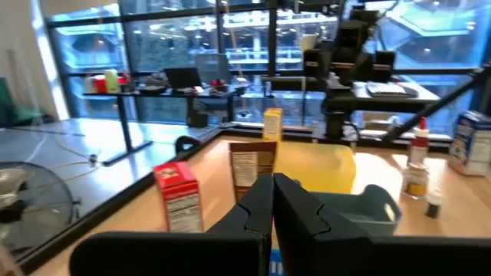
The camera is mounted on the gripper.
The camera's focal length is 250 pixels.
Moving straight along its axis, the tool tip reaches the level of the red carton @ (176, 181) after six inches.
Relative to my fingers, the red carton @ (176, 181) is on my left.
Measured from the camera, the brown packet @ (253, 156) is sixteen inches away.
